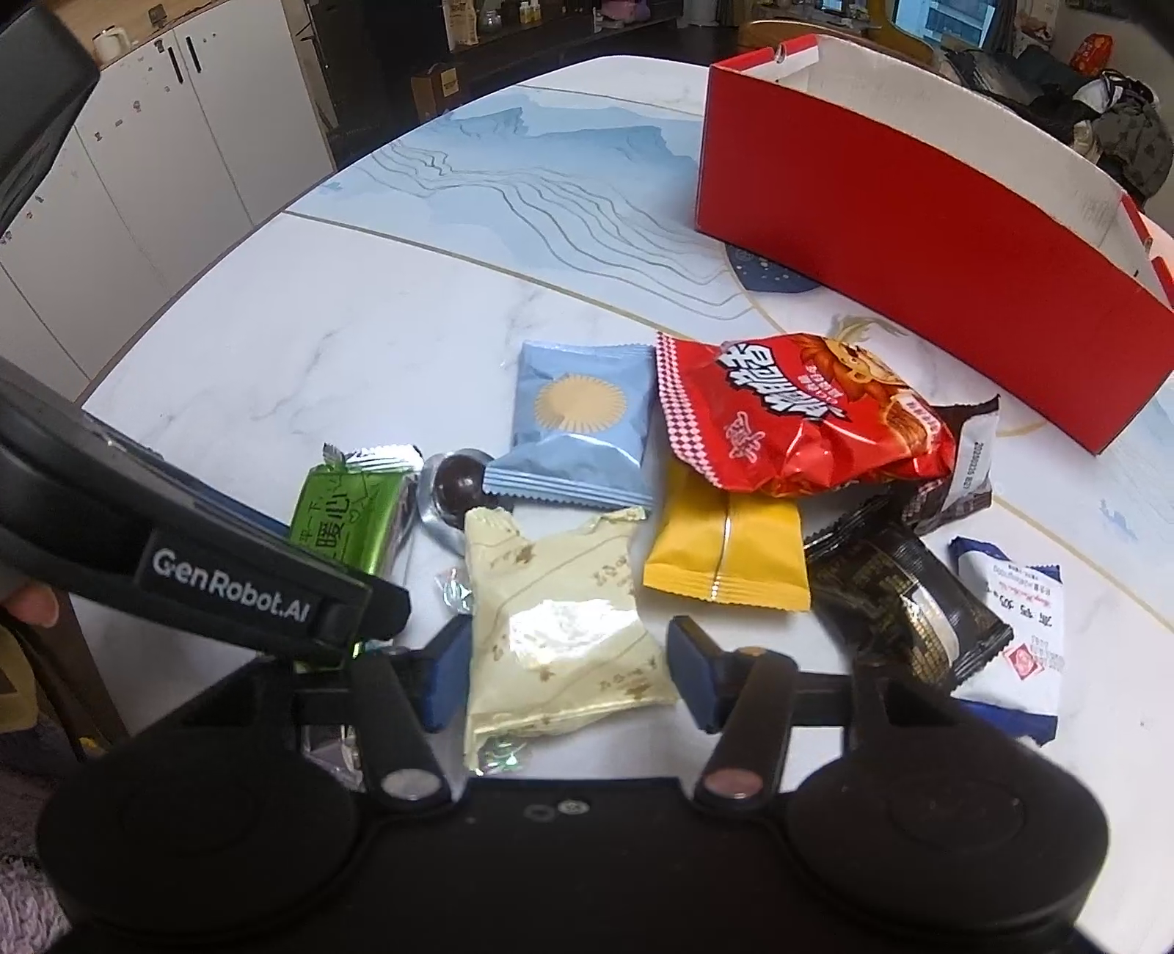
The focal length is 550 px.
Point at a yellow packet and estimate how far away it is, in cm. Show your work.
Position in the image: (723, 548)
Edges: (723, 603), (748, 494)
Size in pixels = √((748 − 723)² + (603 − 494)²) = 112 px
Real size ≈ 3.7 cm
Depth = focal length × real size / size in pixels = 550 × 3.7 / 112 = 18.2 cm
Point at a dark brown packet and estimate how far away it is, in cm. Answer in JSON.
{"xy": [890, 597], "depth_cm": 15.4}
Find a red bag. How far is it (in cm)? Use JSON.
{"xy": [789, 415], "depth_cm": 16.8}
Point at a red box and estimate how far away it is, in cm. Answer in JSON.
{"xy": [919, 197], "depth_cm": 18.5}
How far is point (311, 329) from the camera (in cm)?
26.7
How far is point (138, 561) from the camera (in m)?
0.063
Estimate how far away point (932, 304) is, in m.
0.226
